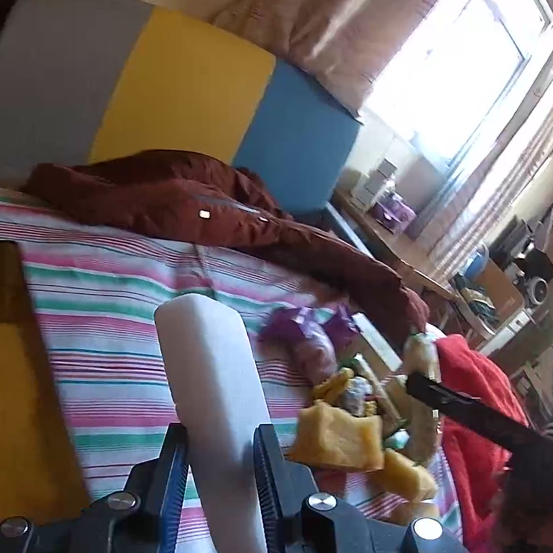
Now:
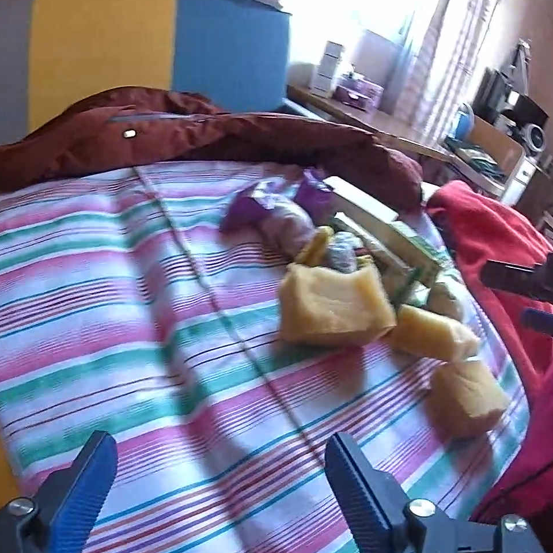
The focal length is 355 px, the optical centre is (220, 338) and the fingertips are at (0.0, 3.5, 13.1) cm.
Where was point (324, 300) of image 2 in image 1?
[336, 437]
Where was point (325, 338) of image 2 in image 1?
[328, 466]
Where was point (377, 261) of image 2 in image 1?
[378, 407]
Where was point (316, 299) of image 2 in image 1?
[330, 435]
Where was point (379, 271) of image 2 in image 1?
[380, 421]
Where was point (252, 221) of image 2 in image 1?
[286, 339]
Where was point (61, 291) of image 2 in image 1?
[121, 357]
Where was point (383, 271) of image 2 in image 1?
[380, 416]
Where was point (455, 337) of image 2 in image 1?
[420, 485]
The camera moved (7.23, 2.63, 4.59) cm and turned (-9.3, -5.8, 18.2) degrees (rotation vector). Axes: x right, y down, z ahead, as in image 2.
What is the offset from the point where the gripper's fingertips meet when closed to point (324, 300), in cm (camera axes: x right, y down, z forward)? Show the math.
Match in image 1: (336, 437)
Lens distortion: too large to triangulate
Depth by eye ~ 23.9 cm
Right of the camera ~ 7.3 cm
Down from the camera ~ -2.7 cm
Offset = (right, down, depth) - fingertips = (7.3, -2.7, 23.9) - (0.0, 3.5, 13.1) = (7.3, -6.2, 10.8) cm
Between the fingers? no
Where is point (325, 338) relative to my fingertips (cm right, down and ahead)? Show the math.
Match in image 1: (328, 466)
Lens distortion: too large to triangulate
Depth by eye ~ 24.0 cm
Right of the camera ~ 7.4 cm
Down from the camera ~ 0.0 cm
Offset = (right, down, depth) - fingertips = (7.4, 0.0, 24.0) - (0.0, 3.5, 13.1) = (7.4, -3.5, 10.9) cm
Between the fingers? no
